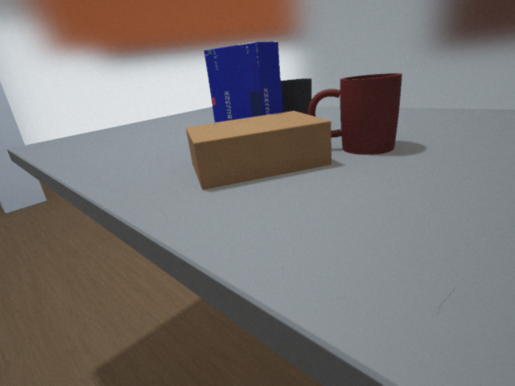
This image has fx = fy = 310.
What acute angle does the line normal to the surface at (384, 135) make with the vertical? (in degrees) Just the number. 86
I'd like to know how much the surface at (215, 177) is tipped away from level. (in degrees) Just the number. 90
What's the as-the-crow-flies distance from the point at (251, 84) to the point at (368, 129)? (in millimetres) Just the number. 170
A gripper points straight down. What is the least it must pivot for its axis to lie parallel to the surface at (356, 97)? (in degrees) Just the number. 1
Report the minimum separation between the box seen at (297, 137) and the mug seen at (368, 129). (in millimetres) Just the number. 6
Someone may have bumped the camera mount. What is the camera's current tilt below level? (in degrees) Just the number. 22
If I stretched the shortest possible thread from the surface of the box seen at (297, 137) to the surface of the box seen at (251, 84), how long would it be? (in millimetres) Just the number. 5
